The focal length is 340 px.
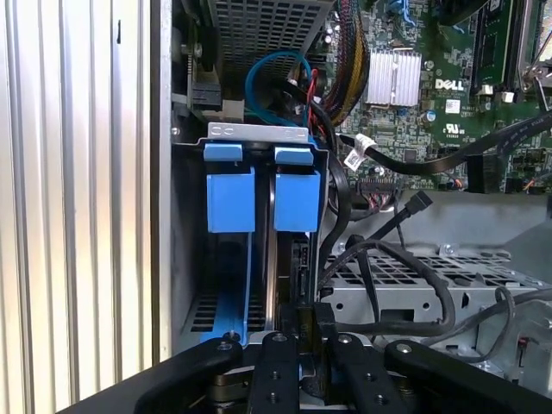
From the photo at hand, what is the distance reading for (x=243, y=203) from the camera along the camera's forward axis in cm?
15.2

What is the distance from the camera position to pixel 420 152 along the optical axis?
0.984 feet

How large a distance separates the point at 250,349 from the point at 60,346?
0.274 m

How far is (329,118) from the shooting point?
0.210 meters

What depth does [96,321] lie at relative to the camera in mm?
304

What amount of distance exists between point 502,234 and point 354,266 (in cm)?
17.6

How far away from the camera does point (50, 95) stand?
0.911 feet

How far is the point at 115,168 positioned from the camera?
0.291 m

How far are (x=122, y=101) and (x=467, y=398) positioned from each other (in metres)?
0.302

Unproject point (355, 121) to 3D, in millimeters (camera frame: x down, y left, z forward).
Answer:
(-76, -67, 290)

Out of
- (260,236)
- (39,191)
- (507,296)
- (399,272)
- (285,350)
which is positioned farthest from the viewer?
(39,191)

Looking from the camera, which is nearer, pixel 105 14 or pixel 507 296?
pixel 507 296

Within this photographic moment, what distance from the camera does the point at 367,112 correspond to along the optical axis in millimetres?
290

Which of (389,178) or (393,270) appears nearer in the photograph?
(393,270)

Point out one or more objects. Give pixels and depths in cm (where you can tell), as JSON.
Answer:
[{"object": "flat blue-framed disk", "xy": [297, 199], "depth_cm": 15.5}, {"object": "black wire plug", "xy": [311, 316]}]

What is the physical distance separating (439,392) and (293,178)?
0.313 ft

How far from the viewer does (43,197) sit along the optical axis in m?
0.286

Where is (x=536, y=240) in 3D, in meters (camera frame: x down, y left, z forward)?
(0.023, -0.201, 0.261)
